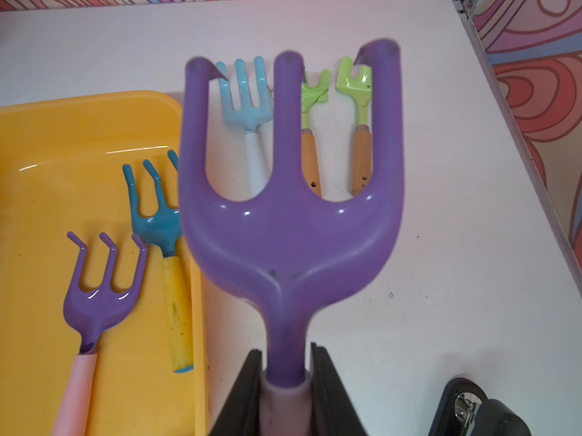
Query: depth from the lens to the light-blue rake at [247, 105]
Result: The light-blue rake at [247, 105] sits about 343 millimeters away.
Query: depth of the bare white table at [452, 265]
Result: The bare white table at [452, 265] sits about 298 millimeters away.
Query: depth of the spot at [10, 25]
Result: The spot at [10, 25] sits about 388 millimeters away.
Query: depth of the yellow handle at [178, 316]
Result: The yellow handle at [178, 316] sits about 251 millimeters away.
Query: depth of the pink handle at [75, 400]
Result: The pink handle at [75, 400] sits about 231 millimeters away.
